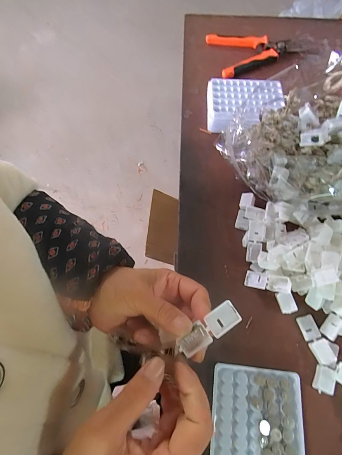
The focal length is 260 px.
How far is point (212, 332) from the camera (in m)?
0.21
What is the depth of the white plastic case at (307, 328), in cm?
31.8
